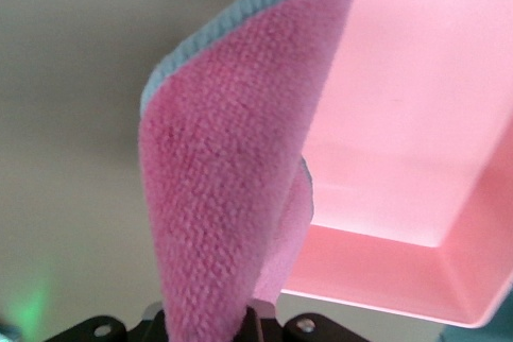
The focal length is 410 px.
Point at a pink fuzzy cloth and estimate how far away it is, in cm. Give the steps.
Pixel: (233, 160)
Edge pixels: (139, 129), (303, 160)
Span in the image = √((303 - 139)² + (160 - 129)²) = 167 px
Real span ≈ 5.8 cm
Depth = focal length × real span / span in the image = 410 × 5.8 / 167 = 14.2 cm
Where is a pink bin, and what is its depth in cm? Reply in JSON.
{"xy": [433, 85], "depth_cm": 39.0}
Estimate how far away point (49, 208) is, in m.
0.50
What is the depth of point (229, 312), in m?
0.12
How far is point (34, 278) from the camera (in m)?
0.55
